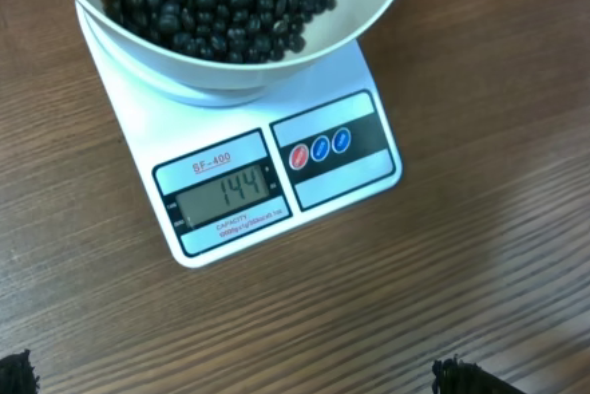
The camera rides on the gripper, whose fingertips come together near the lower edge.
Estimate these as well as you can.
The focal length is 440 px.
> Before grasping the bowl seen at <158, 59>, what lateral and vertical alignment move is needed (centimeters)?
Left 3.5 centimeters, up 5.6 centimeters.
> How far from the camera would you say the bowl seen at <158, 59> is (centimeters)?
About 17.4 centimeters.
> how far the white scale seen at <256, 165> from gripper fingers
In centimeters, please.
About 17.3 centimeters.
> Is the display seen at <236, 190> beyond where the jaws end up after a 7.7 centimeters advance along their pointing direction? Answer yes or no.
Yes.
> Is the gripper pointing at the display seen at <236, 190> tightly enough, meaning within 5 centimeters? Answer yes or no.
Yes.
